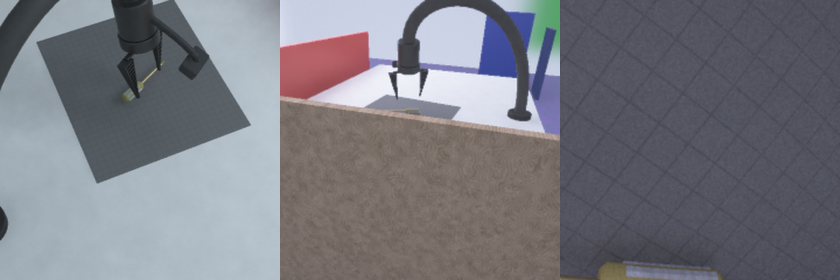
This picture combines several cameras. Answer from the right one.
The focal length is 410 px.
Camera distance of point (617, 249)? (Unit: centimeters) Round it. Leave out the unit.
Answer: 17
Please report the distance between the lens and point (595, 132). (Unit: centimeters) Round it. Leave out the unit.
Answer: 15
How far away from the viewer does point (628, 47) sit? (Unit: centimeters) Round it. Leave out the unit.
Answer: 15
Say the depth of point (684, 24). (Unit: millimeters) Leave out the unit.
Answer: 149
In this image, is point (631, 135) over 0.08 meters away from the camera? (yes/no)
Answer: Yes
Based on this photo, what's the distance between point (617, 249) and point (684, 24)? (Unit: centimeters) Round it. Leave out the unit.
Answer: 10
